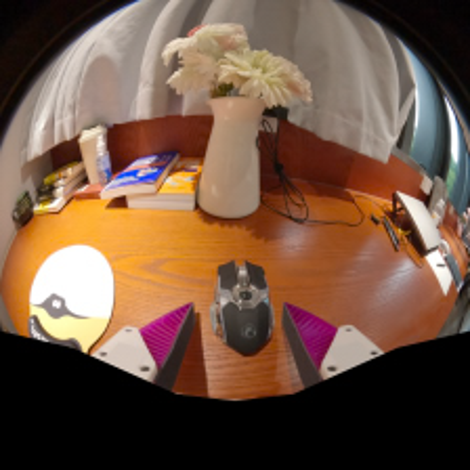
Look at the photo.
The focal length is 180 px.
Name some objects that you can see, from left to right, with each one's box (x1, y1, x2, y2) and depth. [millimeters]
- book: [73, 183, 103, 199], 359 mm
- clear plastic bottle: [97, 134, 111, 187], 340 mm
- book: [101, 151, 178, 199], 348 mm
- book: [126, 157, 204, 210], 340 mm
- white vase: [197, 97, 264, 218], 314 mm
- black computer mouse: [210, 262, 275, 355], 176 mm

